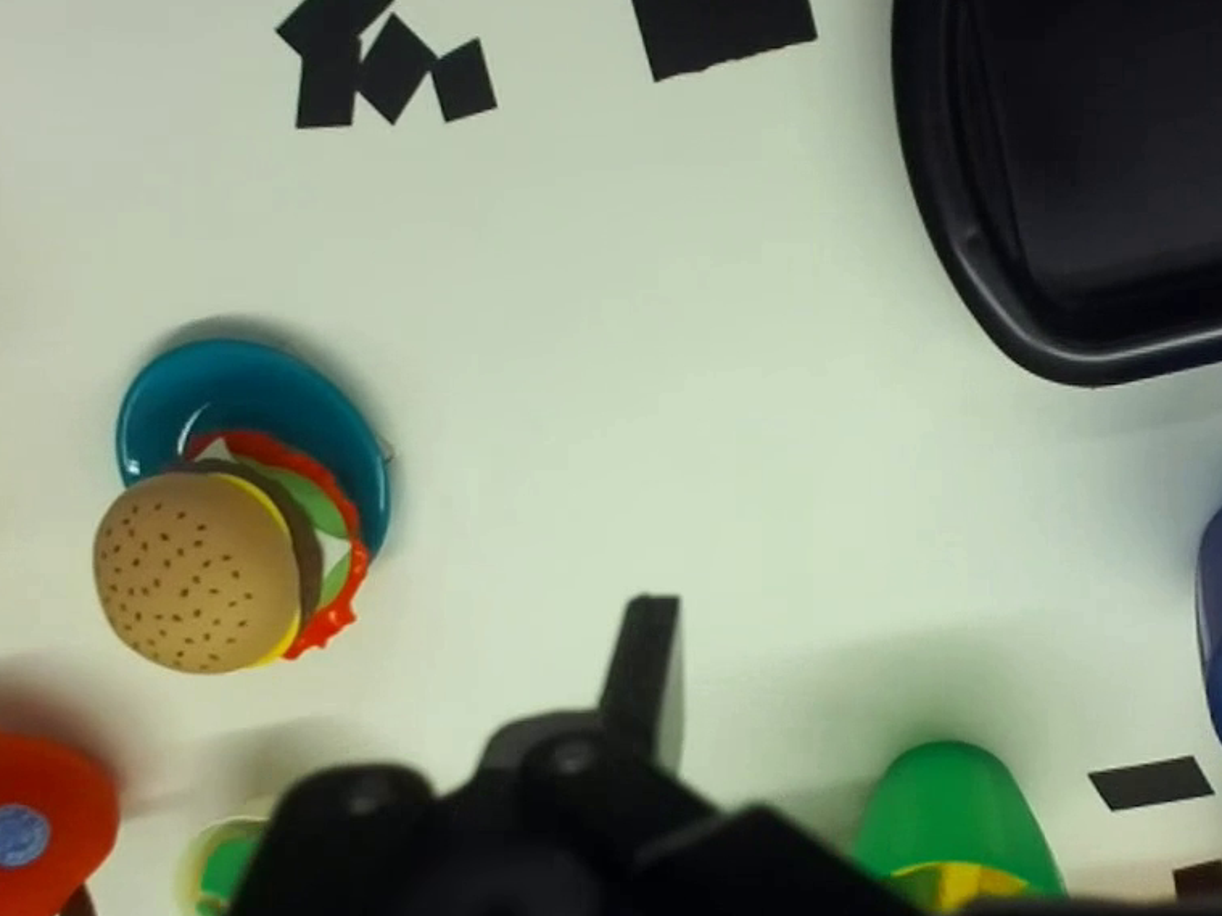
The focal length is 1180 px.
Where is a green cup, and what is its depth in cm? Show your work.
Pixel: (949, 808)
Edge pixels: (853, 842), (1031, 813)
Apparent size = √((1031 - 853)² + (842 - 813)²) = 180 px
Real size ≈ 6.0 cm
Depth = focal length × real size / apparent size = 1180 × 6.0 / 180 = 39.3 cm
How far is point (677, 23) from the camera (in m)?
0.344
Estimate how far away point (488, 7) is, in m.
0.350
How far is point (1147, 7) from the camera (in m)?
0.324
